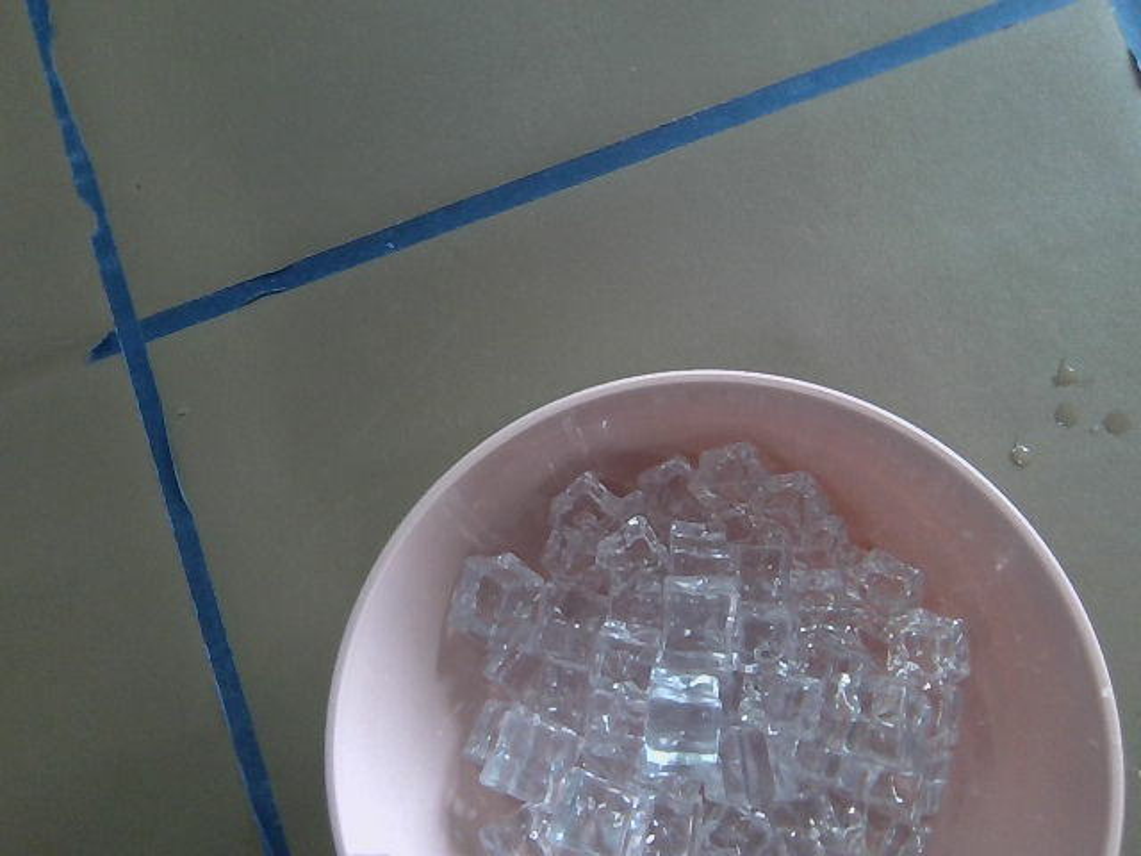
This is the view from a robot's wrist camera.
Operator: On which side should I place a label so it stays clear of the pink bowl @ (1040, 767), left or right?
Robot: Left
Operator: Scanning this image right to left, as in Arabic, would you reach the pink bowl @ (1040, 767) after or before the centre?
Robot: Before
